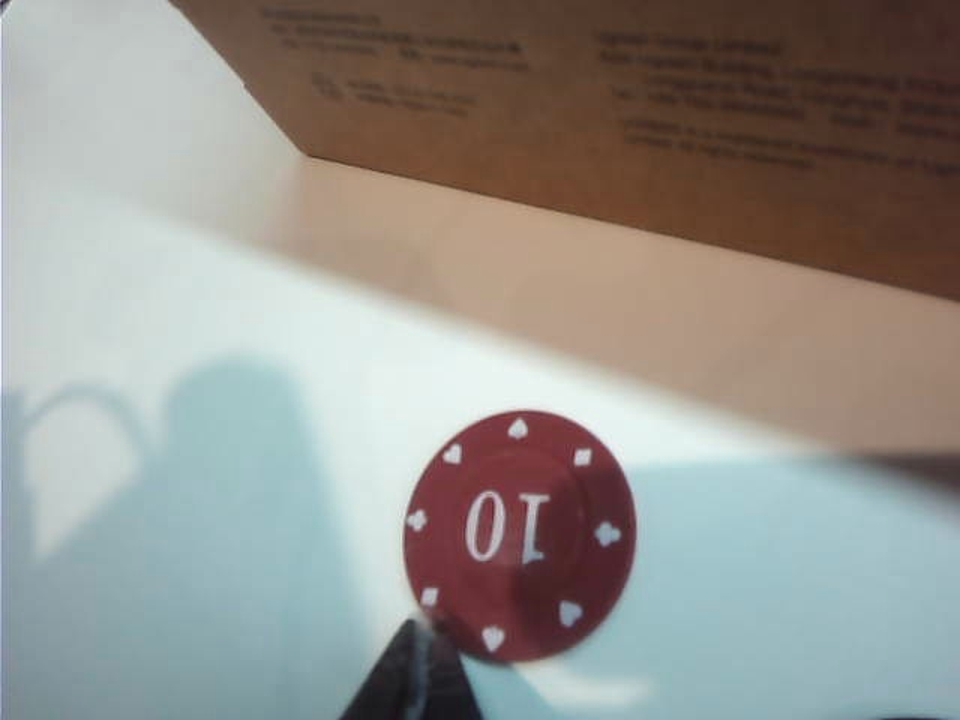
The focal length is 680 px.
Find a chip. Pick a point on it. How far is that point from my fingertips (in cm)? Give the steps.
Where the fingertips would meet: at (424, 623), depth ≈ 9.6 cm
Chip: at (521, 521), depth ≈ 10.9 cm
Forward = object depth − fingertip depth = 10.9 − 9.6 = 1.3 cm
Right of the fingertips ≈ 1.4 cm
Down from the fingertips ≈ -1.1 cm
Total distance = √(forward² + right² + down²) = √(1.3² + 1.4² + (-1.1)²) = 2.2 cm
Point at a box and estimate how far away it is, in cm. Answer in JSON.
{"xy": [774, 128], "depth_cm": 8.5}
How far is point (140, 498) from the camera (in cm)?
14.4
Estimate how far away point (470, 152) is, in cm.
12.7
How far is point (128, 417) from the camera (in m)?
0.155
